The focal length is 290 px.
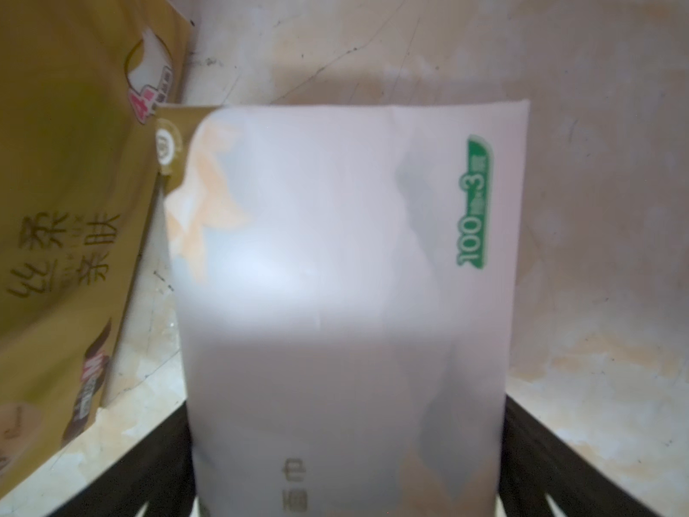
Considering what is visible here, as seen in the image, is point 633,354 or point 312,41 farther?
point 633,354

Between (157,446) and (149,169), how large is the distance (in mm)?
92

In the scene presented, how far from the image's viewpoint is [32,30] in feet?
0.211

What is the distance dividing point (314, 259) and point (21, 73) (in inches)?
3.06

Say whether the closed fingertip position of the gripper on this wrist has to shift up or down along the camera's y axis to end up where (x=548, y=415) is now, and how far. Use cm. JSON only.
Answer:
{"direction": "down", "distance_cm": 2.0}

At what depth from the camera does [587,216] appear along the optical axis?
0.412ft

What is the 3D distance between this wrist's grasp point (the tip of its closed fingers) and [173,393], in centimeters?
8.7

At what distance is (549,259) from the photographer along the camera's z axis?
128 mm

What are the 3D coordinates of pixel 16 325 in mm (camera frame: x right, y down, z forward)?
(-94, 18, 83)

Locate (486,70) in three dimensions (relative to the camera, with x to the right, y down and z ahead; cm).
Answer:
(5.7, -7.1, 11.6)

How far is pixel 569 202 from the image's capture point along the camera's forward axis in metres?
0.125

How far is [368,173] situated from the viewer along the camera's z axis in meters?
0.062

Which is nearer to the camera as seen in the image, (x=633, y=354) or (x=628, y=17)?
(x=628, y=17)

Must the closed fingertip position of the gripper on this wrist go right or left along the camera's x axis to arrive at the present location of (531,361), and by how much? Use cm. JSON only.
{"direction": "right", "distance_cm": 8.6}

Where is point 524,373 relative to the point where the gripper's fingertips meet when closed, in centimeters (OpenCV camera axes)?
(8.3, 0.0, 3.9)

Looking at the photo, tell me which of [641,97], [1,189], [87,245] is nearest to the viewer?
[1,189]

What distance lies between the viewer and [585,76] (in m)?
0.117

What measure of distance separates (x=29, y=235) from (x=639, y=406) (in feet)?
0.804

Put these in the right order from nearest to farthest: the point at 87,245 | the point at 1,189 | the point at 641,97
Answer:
1. the point at 1,189
2. the point at 87,245
3. the point at 641,97

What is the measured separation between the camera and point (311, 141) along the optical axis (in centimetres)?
6.1

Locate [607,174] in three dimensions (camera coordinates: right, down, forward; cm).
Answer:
(11.2, -3.3, 12.3)

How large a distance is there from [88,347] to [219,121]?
0.353 feet

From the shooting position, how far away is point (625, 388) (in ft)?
0.451

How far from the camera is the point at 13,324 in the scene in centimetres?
8.2

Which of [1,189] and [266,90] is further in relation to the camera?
[266,90]

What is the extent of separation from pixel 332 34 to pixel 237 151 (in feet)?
0.264

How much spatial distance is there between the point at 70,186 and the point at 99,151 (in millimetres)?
14
